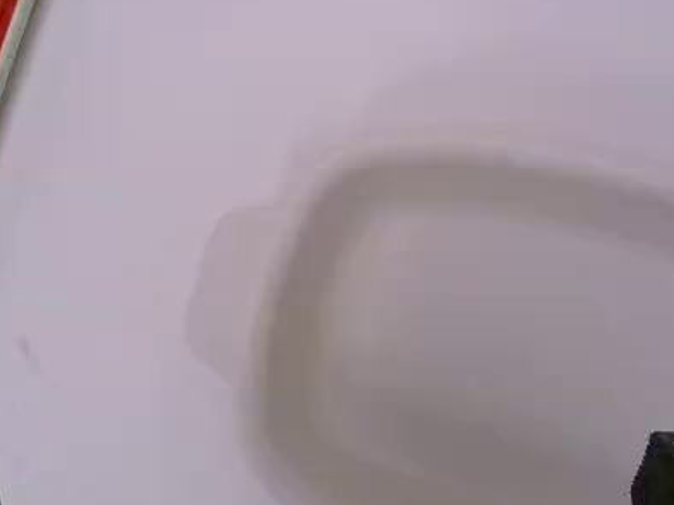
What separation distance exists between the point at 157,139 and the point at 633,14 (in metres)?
0.209

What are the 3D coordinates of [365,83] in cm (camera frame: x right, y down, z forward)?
(1.2, -7.3, 28.8)

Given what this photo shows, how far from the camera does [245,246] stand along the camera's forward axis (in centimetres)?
28.1

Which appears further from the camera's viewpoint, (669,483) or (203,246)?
(203,246)

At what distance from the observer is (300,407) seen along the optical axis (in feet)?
0.845

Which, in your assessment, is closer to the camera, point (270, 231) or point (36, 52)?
point (270, 231)

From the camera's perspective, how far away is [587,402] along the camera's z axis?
0.833 ft

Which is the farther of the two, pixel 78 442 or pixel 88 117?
pixel 88 117

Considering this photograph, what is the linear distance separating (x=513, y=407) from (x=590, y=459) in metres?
0.032

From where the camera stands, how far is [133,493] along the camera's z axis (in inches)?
10.74

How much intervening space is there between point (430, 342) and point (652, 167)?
0.111 meters

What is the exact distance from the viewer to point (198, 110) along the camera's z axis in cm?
29.5

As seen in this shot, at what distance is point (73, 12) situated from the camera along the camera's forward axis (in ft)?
1.021

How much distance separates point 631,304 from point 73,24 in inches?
10.74

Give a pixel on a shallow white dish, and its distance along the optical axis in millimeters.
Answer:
[539,328], 260 millimeters

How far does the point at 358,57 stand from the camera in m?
0.290

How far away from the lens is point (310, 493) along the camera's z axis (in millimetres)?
262

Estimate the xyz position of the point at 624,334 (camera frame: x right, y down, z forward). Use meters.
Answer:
(0.108, 0.030, 0.256)
